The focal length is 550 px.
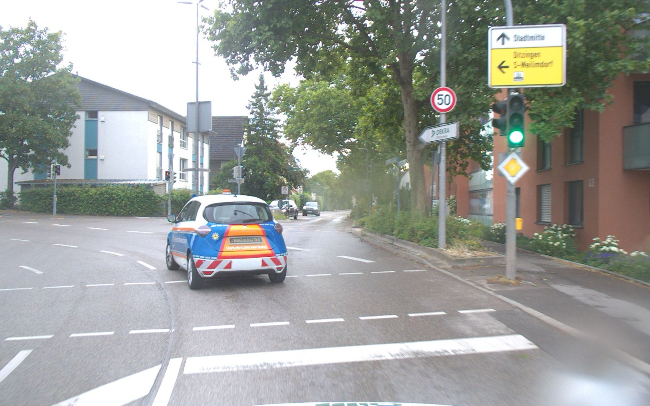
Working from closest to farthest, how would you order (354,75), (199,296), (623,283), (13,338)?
(13,338) < (199,296) < (623,283) < (354,75)

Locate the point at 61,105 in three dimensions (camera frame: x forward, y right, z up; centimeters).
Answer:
(3756, -1848, 619)

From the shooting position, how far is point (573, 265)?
1192 cm

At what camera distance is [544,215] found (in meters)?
22.7

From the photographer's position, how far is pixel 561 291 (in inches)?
327

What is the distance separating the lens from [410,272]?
35.7ft

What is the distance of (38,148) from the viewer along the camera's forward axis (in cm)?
3703

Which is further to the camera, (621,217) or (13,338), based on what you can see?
(621,217)

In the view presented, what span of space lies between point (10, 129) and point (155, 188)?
372 inches

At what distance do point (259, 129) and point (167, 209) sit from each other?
28155mm

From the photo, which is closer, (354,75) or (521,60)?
(521,60)

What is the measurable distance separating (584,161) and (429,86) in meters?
6.37

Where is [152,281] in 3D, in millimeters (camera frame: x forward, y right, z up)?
(10139, -3298, -1446)

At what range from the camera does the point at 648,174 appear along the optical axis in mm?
16821

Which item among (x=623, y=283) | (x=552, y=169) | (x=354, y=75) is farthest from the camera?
(x=552, y=169)

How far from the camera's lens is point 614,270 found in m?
10.6

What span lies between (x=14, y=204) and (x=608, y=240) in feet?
118

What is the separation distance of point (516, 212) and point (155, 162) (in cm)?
2884

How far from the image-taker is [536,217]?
23.2 m

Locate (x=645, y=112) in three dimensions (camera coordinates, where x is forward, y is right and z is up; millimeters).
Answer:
(16310, 9394, 2469)

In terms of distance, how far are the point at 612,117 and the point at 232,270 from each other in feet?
44.6

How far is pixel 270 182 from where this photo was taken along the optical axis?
62.2m
